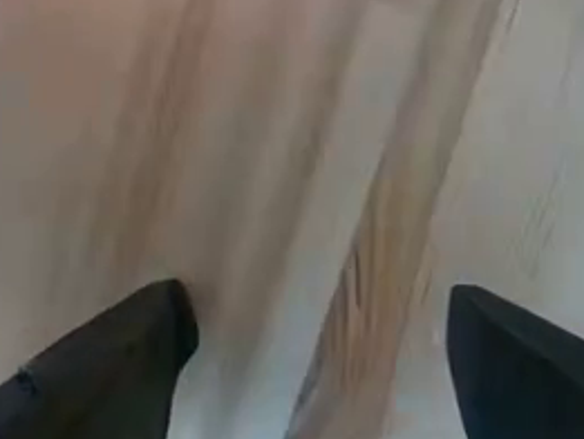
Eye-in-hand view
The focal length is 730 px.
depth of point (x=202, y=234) Its depth is about 10.8 centimeters.
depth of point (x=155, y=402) Its depth is about 9.2 centimeters.
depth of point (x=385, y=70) Its depth is about 10.9 centimeters.
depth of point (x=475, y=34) Its depth is about 11.0 centimeters.
